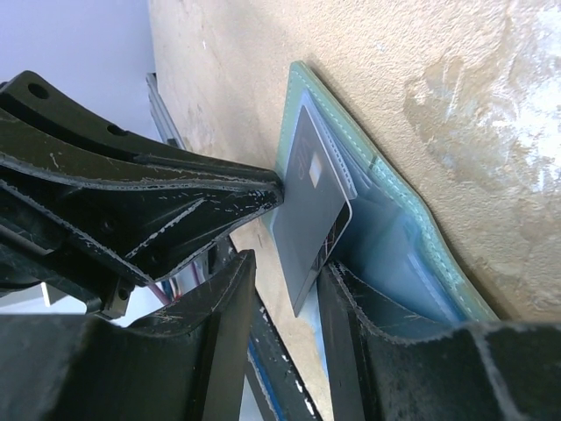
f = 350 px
viewer distance to the spot at pixel x=67, y=108	0.147m
closer one (the spot at pixel x=274, y=193, the spot at pixel x=234, y=335)	the spot at pixel x=234, y=335
camera depth of the spot at pixel x=33, y=195	0.130m
